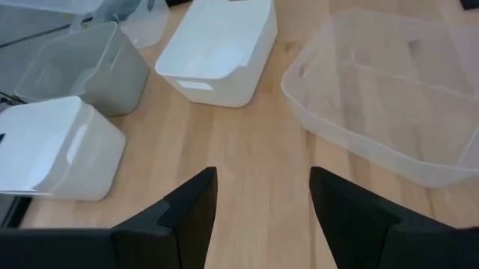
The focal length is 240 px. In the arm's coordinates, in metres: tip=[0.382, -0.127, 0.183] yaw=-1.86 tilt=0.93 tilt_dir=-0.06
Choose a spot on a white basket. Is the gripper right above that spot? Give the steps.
White basket: pixel (379, 85)
Going straight down, the gripper lands at: (301, 240)
Error right in the picture ~ 0.126 m
Error up in the picture ~ 0.181 m
Picture right, in the arm's axes = (cos(yaw), sin(yaw)) = (cos(-1.86), sin(-1.86)) = (-0.285, -0.958)
Picture up, in the arm's axes = (-sin(yaw), cos(yaw)) = (0.958, -0.285)
Move = error right * picture right + error up * picture up = 0.126 * (-0.285, -0.958) + 0.181 * (0.958, -0.285) = (0.137, -0.172) m
Goal = tip + move = (0.382, -0.127) + (0.137, -0.172) = (0.519, -0.299) m
Length of the move = sqrt(0.137**2 + (-0.172)**2) = 0.220 m
Lined up (within 0.02 m)? 0.220 >= 0.02, so no
